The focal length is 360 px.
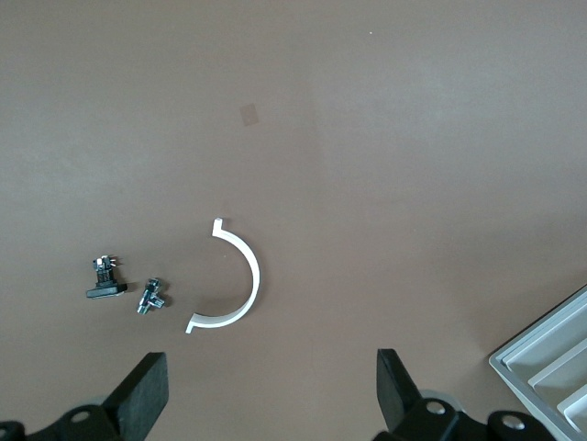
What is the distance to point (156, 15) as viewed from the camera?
518mm

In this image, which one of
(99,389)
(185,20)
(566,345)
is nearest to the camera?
(185,20)

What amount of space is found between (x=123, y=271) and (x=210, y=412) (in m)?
0.29

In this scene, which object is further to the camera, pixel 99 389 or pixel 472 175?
pixel 99 389

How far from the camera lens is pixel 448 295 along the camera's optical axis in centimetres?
58.2

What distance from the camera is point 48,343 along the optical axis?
0.60 meters

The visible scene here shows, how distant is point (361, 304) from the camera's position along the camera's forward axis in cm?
58.7

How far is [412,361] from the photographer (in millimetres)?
602

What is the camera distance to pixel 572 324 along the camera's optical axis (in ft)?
1.84

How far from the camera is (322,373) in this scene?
0.61m

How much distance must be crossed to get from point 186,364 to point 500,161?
0.61m

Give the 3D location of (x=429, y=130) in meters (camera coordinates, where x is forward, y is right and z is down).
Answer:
(0.541, 0.204, -0.144)

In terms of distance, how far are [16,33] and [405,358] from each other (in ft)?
2.59

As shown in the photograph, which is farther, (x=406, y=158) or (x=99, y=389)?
(x=99, y=389)

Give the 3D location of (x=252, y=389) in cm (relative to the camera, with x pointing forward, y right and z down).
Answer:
(61.4, -7.6, 28.5)

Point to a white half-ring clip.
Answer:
[255, 277]

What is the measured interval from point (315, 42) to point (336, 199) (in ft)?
0.77

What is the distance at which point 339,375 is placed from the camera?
60.8 centimetres
